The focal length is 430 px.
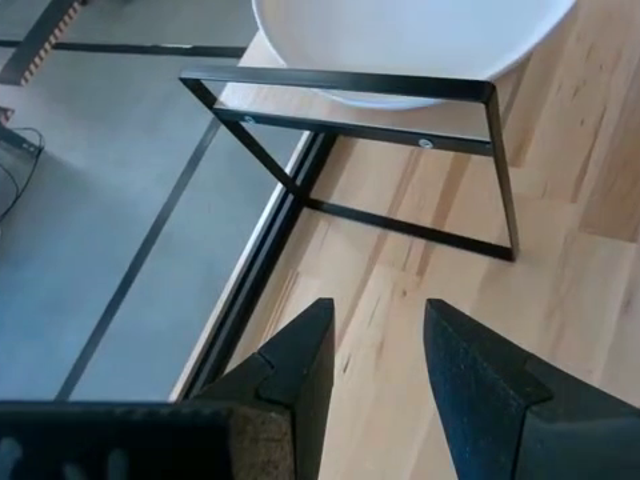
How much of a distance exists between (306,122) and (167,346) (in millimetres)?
1453

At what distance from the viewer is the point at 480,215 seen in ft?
1.124

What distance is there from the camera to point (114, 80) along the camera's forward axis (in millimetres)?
2490

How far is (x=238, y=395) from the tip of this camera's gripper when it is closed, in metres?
0.055

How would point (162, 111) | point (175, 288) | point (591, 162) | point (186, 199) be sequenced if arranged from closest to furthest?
point (591, 162) < point (175, 288) < point (186, 199) < point (162, 111)

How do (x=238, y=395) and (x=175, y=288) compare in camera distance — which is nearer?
(x=238, y=395)

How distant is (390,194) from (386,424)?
0.637 feet

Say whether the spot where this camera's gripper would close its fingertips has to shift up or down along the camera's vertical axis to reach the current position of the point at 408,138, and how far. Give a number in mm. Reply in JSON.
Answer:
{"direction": "up", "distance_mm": 74}

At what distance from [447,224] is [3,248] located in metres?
2.571

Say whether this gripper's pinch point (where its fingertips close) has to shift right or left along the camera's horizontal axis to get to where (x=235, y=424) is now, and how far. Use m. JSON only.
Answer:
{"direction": "left", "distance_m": 0.024}

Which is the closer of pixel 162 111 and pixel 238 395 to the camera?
pixel 238 395

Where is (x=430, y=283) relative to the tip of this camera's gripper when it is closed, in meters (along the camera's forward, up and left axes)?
(0.230, -0.014, -0.071)

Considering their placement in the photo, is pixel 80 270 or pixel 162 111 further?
pixel 162 111

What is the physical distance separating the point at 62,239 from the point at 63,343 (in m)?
0.541

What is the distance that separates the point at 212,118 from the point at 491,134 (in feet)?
6.292

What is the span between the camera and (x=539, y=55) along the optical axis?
378mm

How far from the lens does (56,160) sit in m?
2.412

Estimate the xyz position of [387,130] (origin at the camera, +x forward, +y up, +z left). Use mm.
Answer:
(229, 59, -36)

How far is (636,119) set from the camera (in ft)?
1.038

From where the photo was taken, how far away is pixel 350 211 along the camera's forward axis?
400 millimetres

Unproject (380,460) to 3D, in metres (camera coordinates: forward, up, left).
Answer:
(0.303, -0.157, -0.043)

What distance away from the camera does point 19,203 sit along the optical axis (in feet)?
7.849

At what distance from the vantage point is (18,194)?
2.427m

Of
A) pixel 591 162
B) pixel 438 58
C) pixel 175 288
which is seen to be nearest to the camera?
pixel 438 58

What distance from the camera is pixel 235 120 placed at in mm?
308

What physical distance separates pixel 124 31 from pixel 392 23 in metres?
2.938

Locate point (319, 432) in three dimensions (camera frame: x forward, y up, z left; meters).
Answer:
(0.081, -0.036, 0.000)
